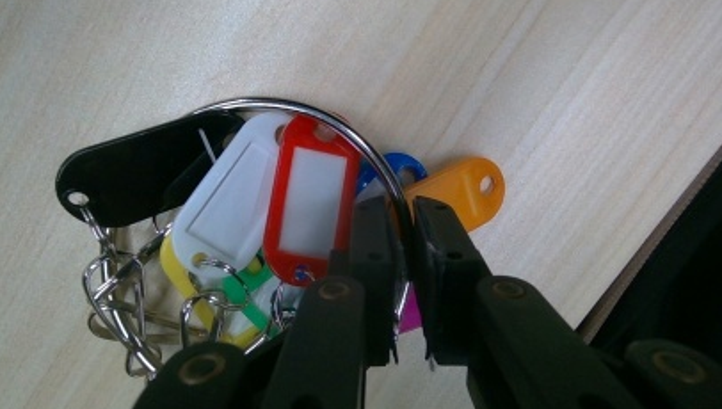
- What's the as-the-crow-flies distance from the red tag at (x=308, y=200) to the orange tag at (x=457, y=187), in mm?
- Around 43 millimetres, point to point.
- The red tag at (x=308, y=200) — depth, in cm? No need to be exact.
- 9 centimetres.
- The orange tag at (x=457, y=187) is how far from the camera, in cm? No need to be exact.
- Around 11 centimetres.
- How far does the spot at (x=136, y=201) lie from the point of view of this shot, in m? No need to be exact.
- The depth is 0.10 metres.
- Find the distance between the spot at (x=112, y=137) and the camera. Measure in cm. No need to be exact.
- 10 centimetres from the camera.
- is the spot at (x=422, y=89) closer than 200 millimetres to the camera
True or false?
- True.
